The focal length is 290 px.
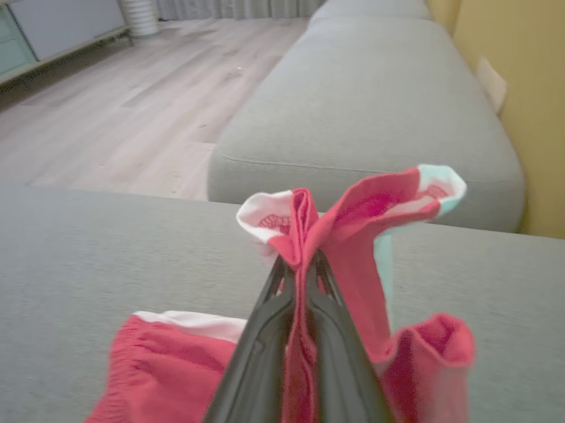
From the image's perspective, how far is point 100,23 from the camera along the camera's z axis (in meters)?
2.351

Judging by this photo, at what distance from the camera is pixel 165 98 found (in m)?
1.688

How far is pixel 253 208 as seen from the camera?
0.356ft

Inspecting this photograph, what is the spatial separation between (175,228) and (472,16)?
1131 millimetres

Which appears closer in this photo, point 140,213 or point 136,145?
point 140,213

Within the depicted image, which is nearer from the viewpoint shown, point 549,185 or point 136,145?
point 549,185

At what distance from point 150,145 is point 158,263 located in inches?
45.50

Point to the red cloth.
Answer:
[355, 235]

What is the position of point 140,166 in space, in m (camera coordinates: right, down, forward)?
(-0.557, -0.175, 1.182)

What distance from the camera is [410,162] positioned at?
0.451 metres

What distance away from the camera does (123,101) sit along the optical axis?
5.639ft

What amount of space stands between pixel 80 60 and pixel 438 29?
2.716 meters

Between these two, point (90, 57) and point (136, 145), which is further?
point (90, 57)

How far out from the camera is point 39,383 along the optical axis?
208 millimetres

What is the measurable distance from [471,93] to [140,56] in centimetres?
257.2

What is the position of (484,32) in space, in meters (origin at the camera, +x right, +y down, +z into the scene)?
(0.559, -0.501, 0.794)

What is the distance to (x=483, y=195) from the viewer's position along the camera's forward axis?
43.1cm

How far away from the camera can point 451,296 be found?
238 millimetres
